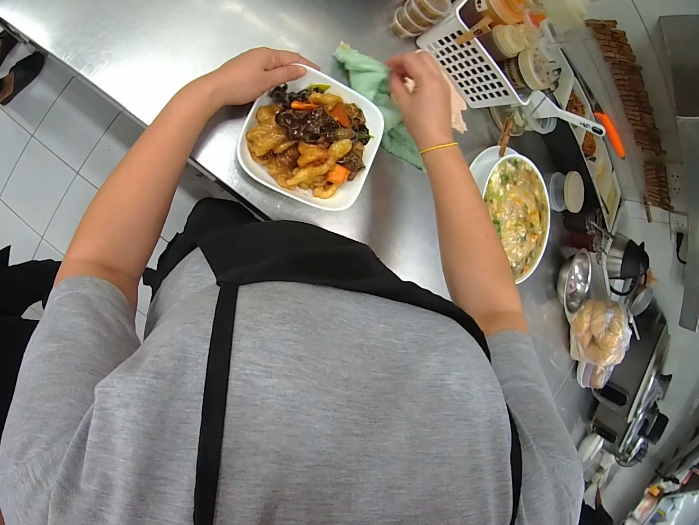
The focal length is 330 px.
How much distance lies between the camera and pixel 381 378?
0.562 ft

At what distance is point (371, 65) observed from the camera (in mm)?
346

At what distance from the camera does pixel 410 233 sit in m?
0.49

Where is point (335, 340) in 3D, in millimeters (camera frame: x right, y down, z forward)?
(-7, 42, 171)

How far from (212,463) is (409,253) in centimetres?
42.2

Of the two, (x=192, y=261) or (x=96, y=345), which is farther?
(x=192, y=261)

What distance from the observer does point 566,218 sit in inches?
25.46

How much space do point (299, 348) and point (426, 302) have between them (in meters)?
0.10

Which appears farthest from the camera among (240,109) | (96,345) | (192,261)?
(240,109)

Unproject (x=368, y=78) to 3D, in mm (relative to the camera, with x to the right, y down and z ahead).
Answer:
(29, -223, 352)

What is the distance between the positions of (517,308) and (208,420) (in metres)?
0.31

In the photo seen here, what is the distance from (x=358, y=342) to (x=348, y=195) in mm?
228

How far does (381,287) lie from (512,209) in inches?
14.45

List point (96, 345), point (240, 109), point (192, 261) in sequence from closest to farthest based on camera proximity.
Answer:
point (96, 345) < point (192, 261) < point (240, 109)

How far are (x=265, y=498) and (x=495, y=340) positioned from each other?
0.24m

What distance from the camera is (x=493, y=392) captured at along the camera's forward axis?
0.608ft

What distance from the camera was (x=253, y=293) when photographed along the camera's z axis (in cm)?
15.9

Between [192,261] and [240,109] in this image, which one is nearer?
[192,261]

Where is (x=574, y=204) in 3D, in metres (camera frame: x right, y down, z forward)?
(0.490, -0.123, 0.569)

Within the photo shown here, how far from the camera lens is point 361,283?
207mm

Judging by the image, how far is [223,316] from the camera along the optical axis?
143 mm

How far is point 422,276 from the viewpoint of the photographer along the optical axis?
0.49 meters
